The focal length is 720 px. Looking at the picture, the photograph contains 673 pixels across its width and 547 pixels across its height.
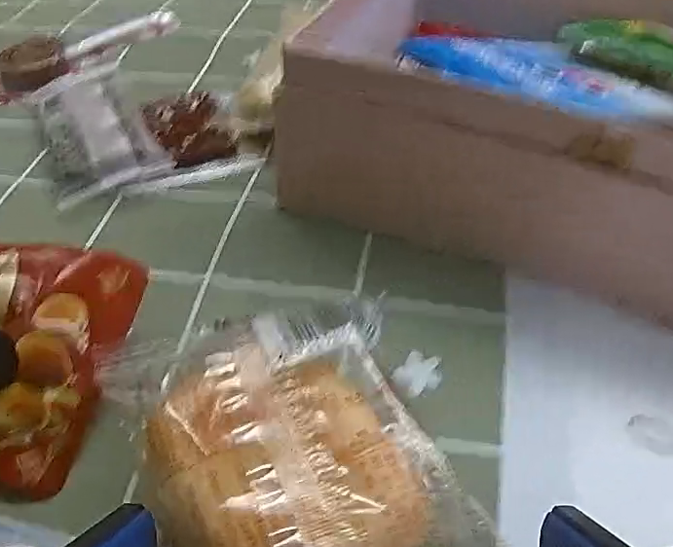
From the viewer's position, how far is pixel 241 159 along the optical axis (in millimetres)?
295

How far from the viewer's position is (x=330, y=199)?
0.850 ft

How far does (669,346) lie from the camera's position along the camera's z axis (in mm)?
226

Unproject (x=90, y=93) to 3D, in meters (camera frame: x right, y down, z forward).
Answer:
(-0.113, -0.085, 0.316)

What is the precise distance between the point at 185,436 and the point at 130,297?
0.087 metres

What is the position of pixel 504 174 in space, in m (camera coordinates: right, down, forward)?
(0.053, -0.032, 0.227)

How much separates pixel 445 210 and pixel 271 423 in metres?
0.125

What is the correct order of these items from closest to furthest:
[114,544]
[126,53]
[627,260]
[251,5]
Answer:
[114,544]
[627,260]
[126,53]
[251,5]

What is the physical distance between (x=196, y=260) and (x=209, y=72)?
14.3cm

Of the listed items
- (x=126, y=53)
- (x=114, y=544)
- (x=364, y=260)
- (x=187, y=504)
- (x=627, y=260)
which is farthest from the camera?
(x=126, y=53)

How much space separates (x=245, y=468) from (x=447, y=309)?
4.58 inches

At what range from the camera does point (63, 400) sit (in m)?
0.193

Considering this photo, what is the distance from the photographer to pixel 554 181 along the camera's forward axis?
0.220 metres

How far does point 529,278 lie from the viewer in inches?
9.65

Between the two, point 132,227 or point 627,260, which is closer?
point 627,260

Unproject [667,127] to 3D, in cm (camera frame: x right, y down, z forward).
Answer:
(14.1, -6.5, 28.5)

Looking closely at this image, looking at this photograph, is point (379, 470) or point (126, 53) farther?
point (126, 53)

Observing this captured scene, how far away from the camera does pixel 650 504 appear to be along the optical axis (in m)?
0.183

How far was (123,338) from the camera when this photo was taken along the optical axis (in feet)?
0.709

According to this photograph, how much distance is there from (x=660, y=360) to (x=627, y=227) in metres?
0.045

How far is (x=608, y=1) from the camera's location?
1.142ft

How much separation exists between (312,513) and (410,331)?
0.105 metres

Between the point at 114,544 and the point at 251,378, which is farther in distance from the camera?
the point at 251,378
